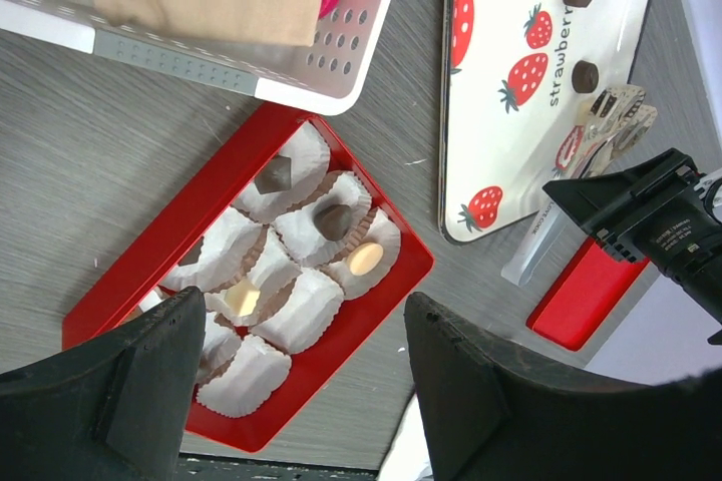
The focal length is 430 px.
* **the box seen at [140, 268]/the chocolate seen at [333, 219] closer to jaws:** box
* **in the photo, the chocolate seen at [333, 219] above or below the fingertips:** above
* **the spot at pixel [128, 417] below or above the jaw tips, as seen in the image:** below
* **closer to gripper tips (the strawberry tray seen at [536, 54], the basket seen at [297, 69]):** basket
